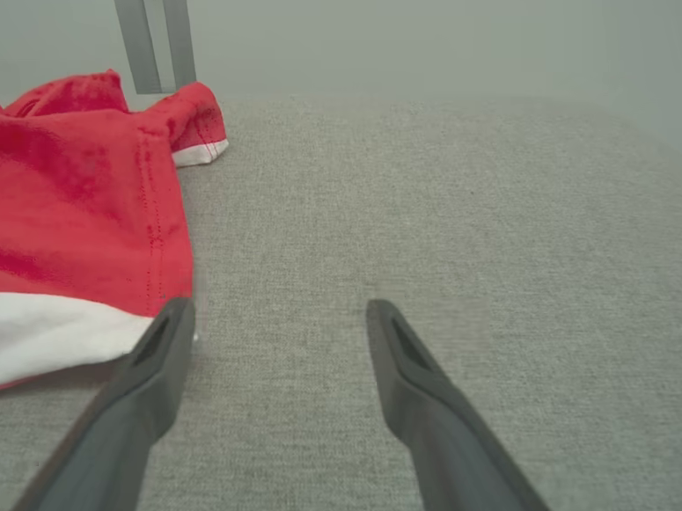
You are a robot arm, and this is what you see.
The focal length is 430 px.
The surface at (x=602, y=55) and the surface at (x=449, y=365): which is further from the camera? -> the surface at (x=602, y=55)
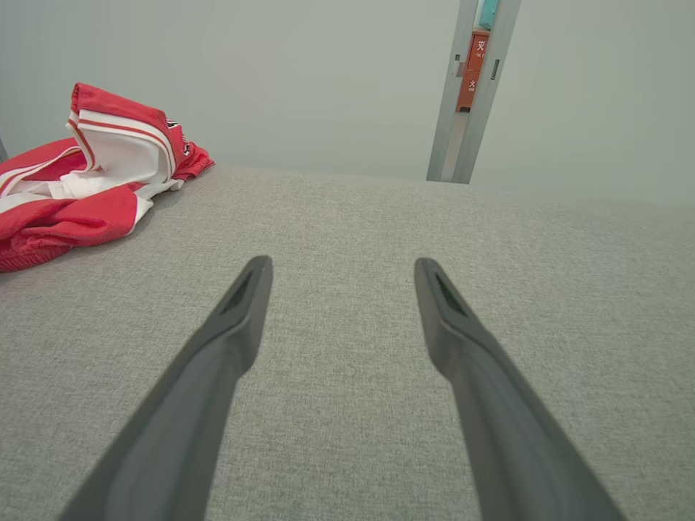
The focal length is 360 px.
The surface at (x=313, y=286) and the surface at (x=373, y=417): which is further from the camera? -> the surface at (x=313, y=286)
